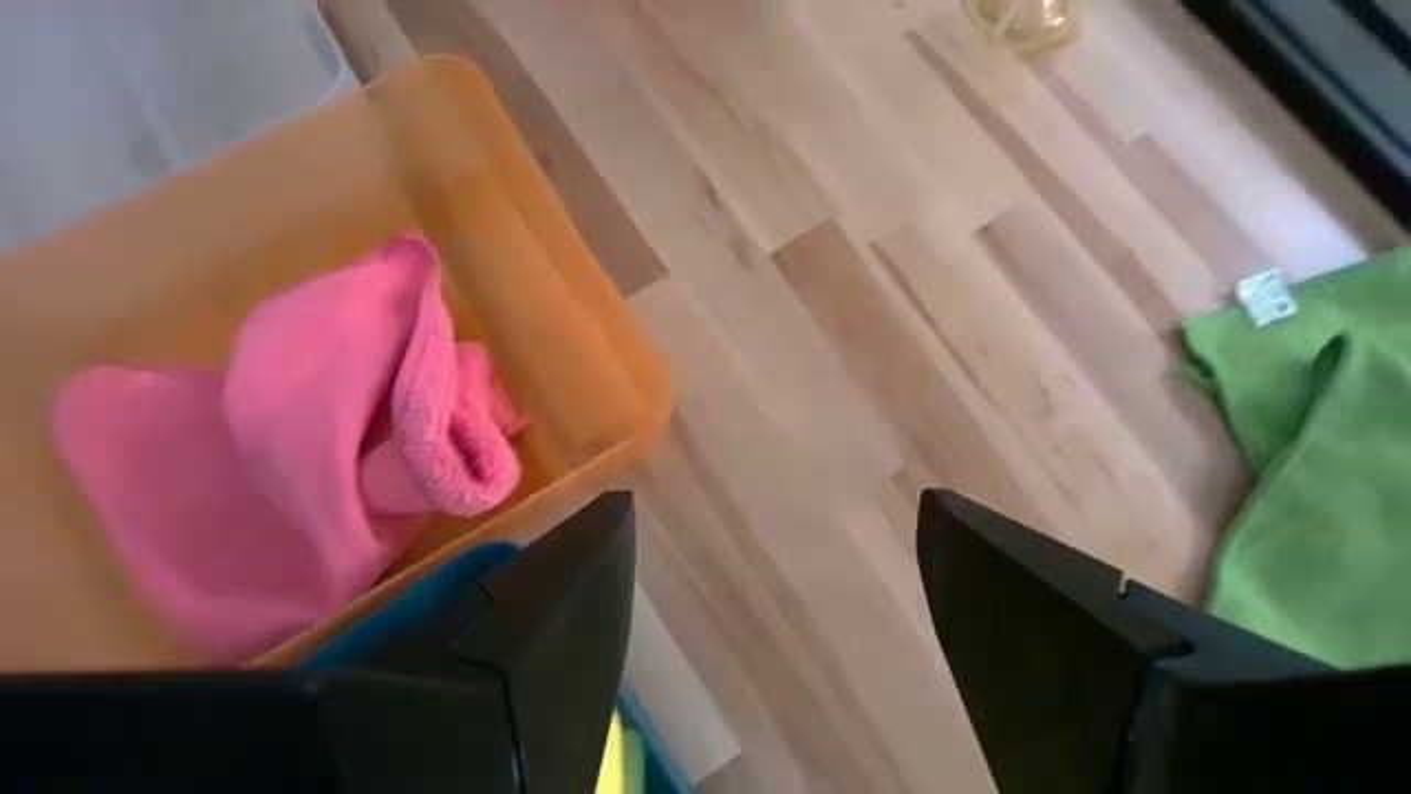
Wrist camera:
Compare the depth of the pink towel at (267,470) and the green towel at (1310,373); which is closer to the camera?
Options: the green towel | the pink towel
the pink towel

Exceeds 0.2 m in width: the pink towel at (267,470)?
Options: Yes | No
No

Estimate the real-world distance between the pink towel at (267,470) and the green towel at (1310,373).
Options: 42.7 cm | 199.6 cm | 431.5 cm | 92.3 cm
42.7 cm

